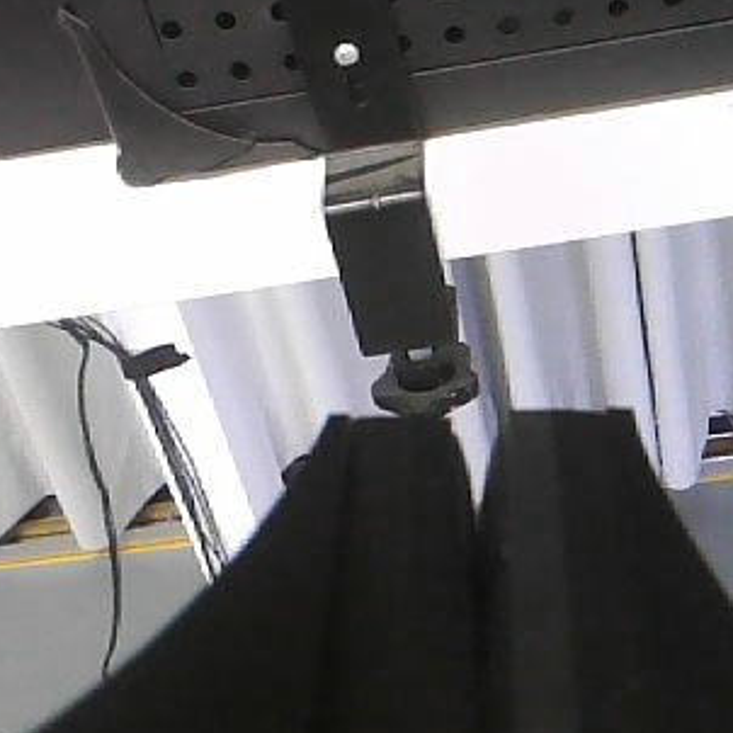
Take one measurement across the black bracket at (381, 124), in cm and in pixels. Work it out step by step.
Real size ≈ 2.9 cm
Edge pixels: (326, 138), (418, 116)
Size in pixels = √((418 − 326)² + (138 − 116)²) = 95 px
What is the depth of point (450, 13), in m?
0.34
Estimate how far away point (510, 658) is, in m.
0.08
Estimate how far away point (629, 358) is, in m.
1.28
